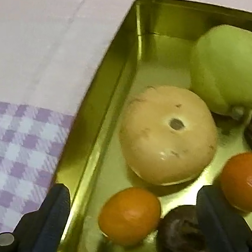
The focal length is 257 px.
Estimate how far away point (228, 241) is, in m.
0.074
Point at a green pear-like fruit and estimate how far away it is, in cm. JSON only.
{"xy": [231, 68], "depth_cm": 16.3}
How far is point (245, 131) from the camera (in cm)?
19.5
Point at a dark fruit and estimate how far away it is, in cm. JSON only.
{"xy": [183, 241], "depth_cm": 13.7}
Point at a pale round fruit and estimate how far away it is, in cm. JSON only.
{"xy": [167, 139], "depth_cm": 14.5}
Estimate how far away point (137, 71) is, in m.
0.233
